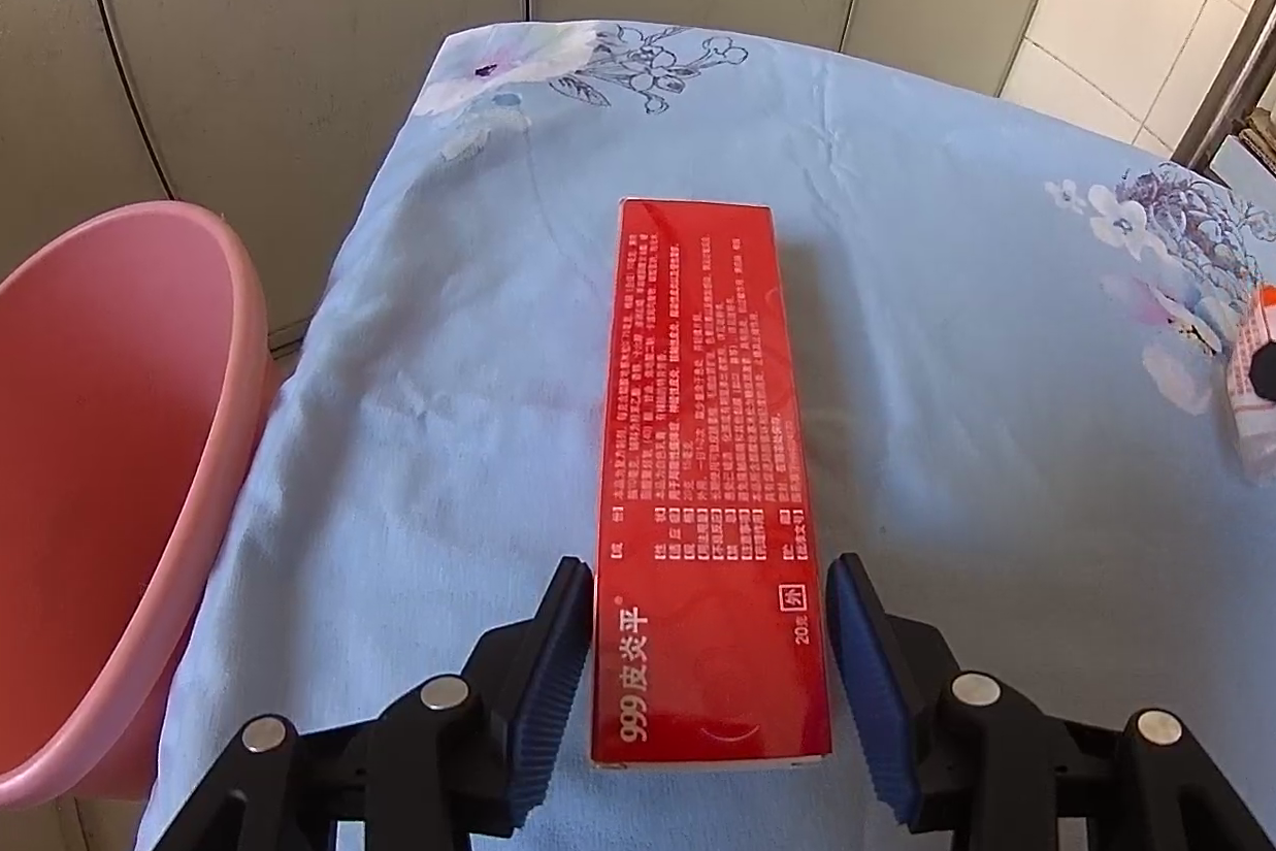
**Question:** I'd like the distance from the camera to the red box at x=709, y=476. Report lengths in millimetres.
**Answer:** approx. 120 millimetres

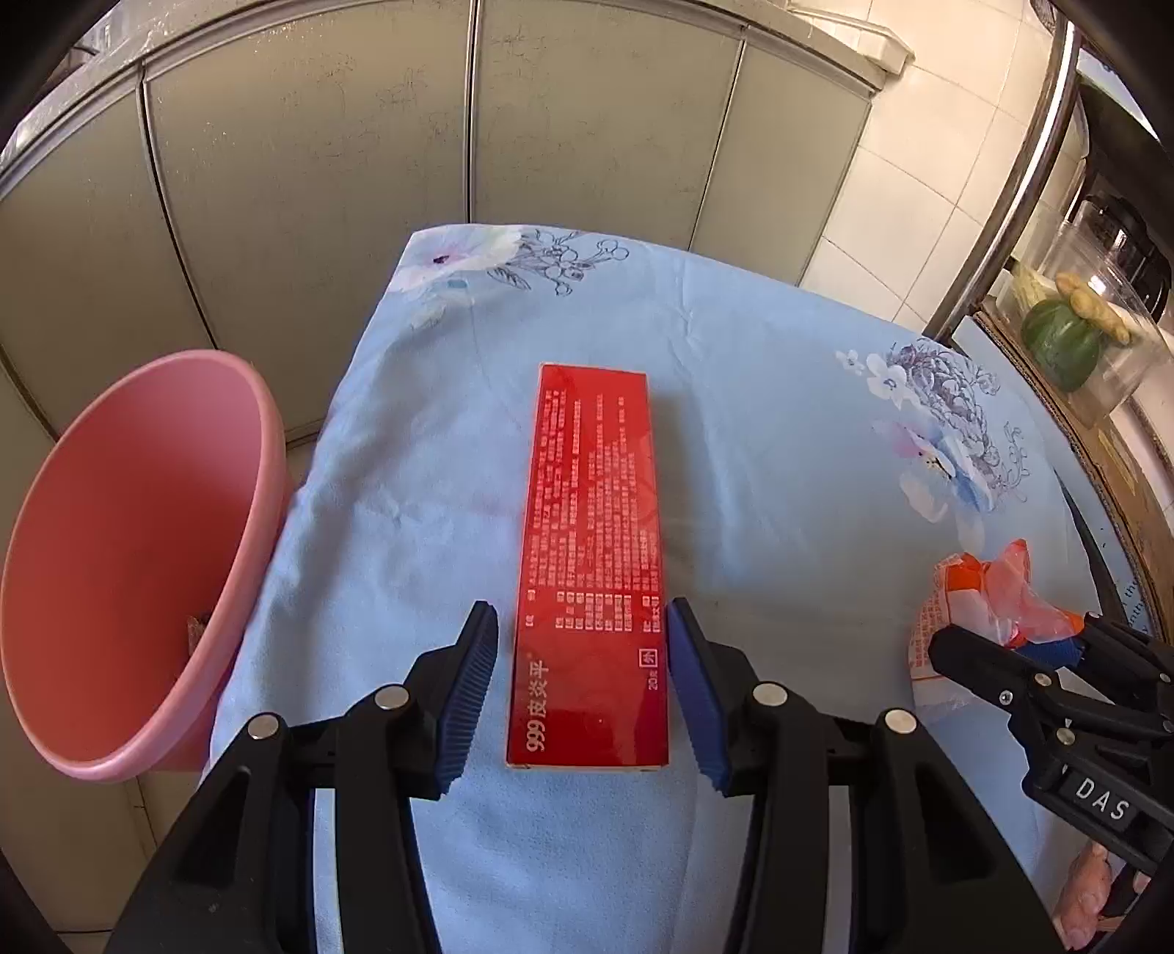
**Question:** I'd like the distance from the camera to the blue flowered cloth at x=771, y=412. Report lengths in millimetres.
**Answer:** approx. 202 millimetres

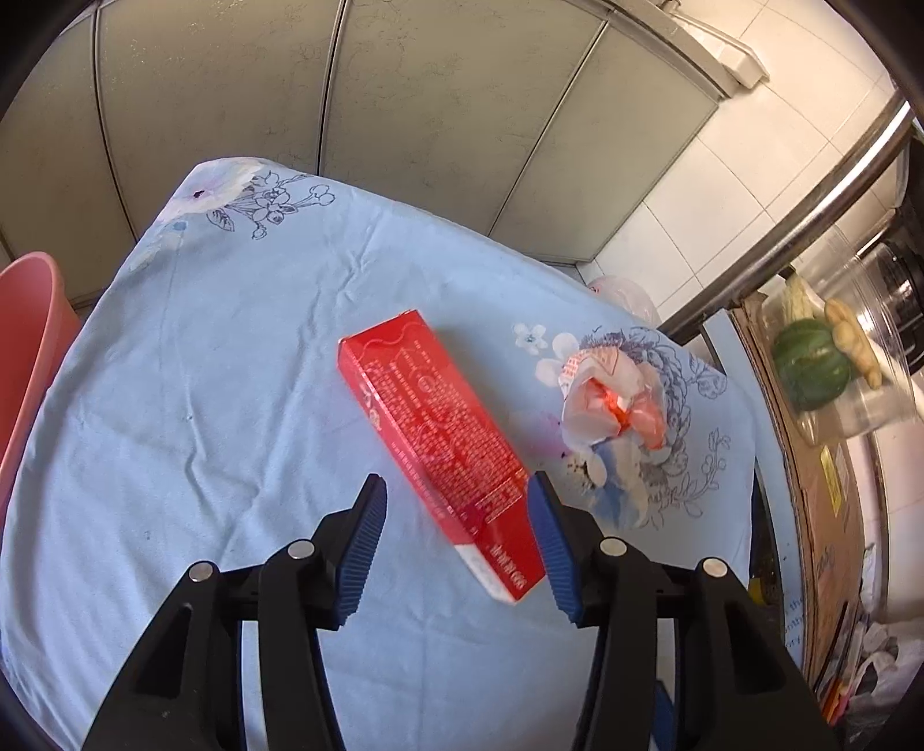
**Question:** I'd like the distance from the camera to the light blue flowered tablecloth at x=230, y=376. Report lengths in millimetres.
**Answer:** approx. 148 millimetres

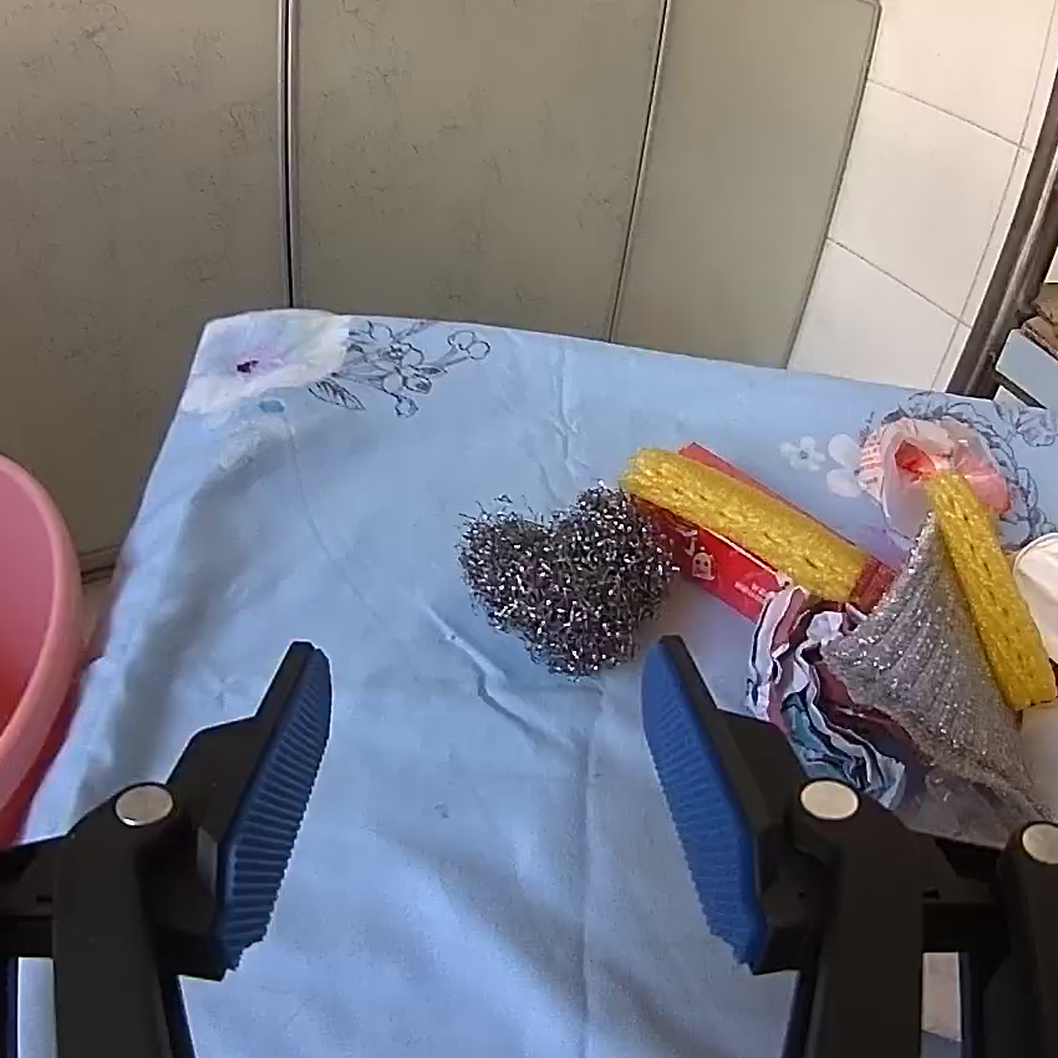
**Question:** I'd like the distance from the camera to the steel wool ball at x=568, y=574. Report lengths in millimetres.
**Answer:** approx. 218 millimetres

